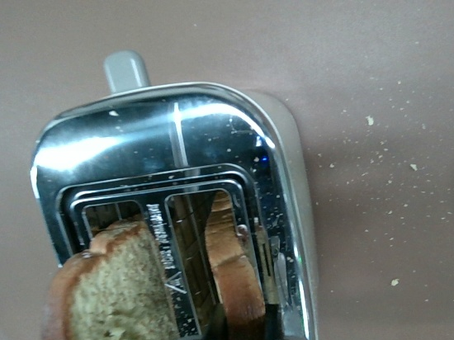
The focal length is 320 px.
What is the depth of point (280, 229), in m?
0.173
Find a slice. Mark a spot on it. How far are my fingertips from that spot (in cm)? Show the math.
Where the fingertips would meet: pixel (246, 322), depth ≈ 16.4 cm
Slice: pixel (109, 307), depth ≈ 17.5 cm
Forward = object depth − fingertip depth = 17.5 − 16.4 = 1.1 cm
Right of the fingertips ≈ -7.7 cm
Down from the fingertips ≈ -0.4 cm
Straight-line distance = √(forward² + right² + down²) = √(1.1² + (-7.7)² + (-0.4)²) = 7.8 cm
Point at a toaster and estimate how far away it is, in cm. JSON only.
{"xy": [147, 153], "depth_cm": 16.6}
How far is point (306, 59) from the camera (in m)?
0.313
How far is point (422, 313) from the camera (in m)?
0.376
